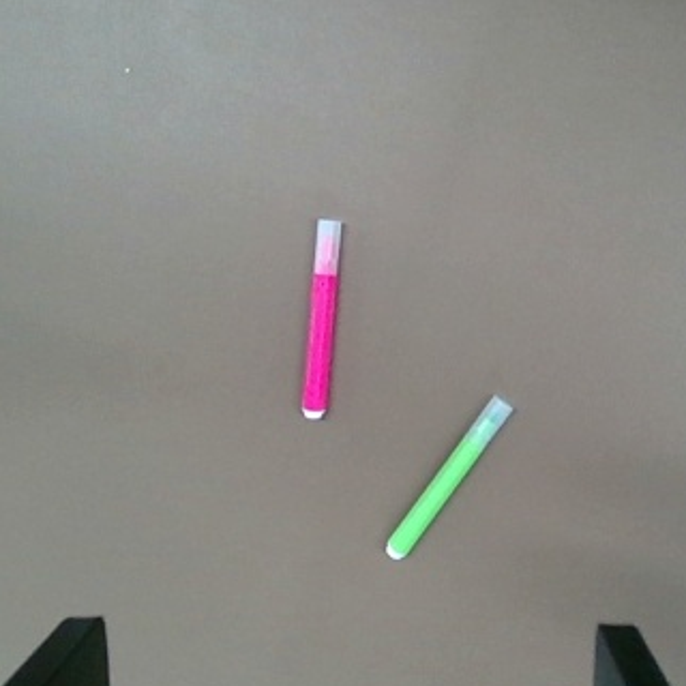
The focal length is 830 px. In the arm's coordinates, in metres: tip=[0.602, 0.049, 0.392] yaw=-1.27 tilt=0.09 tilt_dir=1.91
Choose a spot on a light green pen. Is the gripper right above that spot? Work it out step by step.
Light green pen: pixel (498, 412)
Where the gripper would land: (444, 361)
Offset right in the image ≈ 0.036 m
Offset up in the image ≈ -0.034 m
Image right, in the arm's axes = (cos(yaw), sin(yaw)) = (cos(-1.27), sin(-1.27)) = (0.296, -0.955)
Image up, in the arm's axes = (-sin(yaw), cos(yaw)) = (0.955, 0.296)
Move = offset right × image right + offset up × image up = 0.036 × (0.296, -0.955) + (-0.034) × (0.955, 0.296) = (-0.022, -0.044) m
Goal = tip + move = (0.602, 0.049) + (-0.022, -0.044) = (0.580, 0.005) m
Distance to move = √((-0.022)² + (-0.044)²) = 0.049 m
Lined up (within 0.02 m)? 0.049 ≥ 0.02, so no
